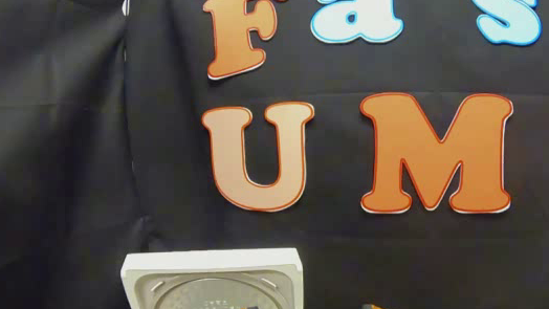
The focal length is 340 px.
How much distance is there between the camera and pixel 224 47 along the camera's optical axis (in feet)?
3.000

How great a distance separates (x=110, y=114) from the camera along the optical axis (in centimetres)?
97.3

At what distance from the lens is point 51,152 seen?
74.3cm

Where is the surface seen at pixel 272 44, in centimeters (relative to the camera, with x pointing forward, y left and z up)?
(85.6, 1.0, 33.5)

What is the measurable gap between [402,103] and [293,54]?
0.311 m

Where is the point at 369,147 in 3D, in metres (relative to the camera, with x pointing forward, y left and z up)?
(0.751, -0.218, 0.021)

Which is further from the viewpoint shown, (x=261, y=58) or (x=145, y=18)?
(x=145, y=18)

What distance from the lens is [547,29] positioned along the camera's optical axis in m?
0.582

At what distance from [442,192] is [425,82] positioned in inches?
11.50

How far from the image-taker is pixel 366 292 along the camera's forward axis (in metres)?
0.761

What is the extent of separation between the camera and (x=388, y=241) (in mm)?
739

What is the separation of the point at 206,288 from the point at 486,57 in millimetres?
787

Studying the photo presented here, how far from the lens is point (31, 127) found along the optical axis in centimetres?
68.4

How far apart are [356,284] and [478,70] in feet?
2.200

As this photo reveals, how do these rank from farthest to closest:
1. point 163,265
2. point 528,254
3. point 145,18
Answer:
point 145,18
point 528,254
point 163,265

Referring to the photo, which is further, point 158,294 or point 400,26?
point 400,26

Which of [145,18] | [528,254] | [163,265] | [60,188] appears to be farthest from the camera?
[145,18]

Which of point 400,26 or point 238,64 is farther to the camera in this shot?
point 238,64

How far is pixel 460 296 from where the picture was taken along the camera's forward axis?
26.43 inches

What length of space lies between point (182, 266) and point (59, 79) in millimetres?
755

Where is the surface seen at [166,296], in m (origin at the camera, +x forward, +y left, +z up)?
(0.390, 0.148, -0.209)

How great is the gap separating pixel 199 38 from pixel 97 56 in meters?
0.343

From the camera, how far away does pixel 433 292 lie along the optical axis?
2.287ft
